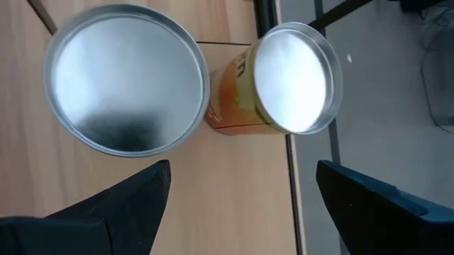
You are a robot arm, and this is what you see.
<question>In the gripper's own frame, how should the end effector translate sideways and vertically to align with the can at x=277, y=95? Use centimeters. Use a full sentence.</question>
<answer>The sideways and vertical offset from the gripper's axis to the can at x=277, y=95 is 1.9 cm to the right and 2.6 cm up.</answer>
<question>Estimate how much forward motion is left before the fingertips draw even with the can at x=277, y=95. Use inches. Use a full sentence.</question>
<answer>The gripper's remaining advance to be level with the can at x=277, y=95 is 1.5 in.</answer>
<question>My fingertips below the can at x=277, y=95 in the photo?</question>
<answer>Yes.</answer>
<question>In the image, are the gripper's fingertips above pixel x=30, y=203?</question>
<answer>Yes.</answer>
